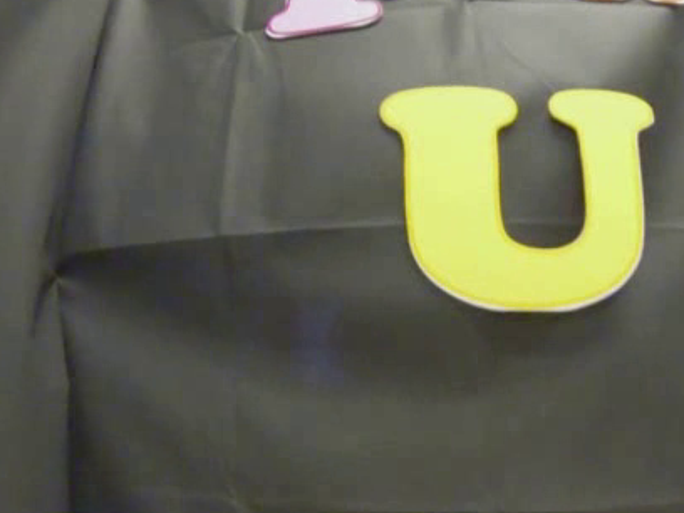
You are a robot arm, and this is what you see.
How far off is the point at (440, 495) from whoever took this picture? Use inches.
approximately 22.2 inches
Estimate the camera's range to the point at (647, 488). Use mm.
approximately 503 millimetres
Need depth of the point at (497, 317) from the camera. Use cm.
approximately 59.3 centimetres
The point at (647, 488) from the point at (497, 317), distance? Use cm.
approximately 30.2 centimetres
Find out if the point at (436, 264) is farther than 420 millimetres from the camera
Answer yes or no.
yes
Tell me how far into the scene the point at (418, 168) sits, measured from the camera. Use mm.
approximately 651 millimetres
